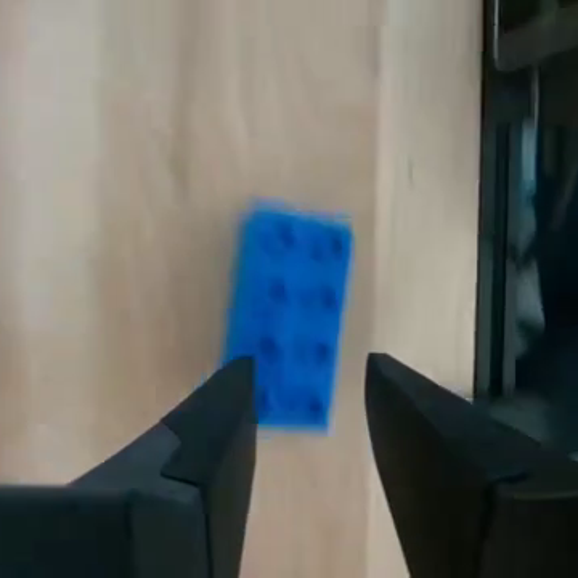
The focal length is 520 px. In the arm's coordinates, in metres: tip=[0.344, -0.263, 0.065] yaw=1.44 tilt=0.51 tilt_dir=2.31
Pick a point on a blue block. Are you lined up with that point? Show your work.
Blue block: at (291, 315)
Going straight down, the gripper lands at: (222, 357)
Offset right in the picture ≈ 0.012 m
Offset up in the picture ≈ 0.015 m
Picture right, in the arm's axes = (cos(yaw), sin(yaw)) = (cos(1.44), sin(1.44)) = (0.130, 0.991)
Picture up, in the arm's axes = (-sin(yaw), cos(yaw)) = (-0.991, 0.130)
Move = offset right × picture right + offset up × picture up = 0.012 × (0.130, 0.991) + 0.015 × (-0.991, 0.130) = (-0.013, 0.014) m
Target = tip + move = (0.344, -0.263) + (-0.013, 0.014) = (0.331, -0.249) m
Length of the move = √((-0.013)² + 0.014²) = 0.019 m
Lined up (within 0.02 m)? 0.019 < 0.02, so yes
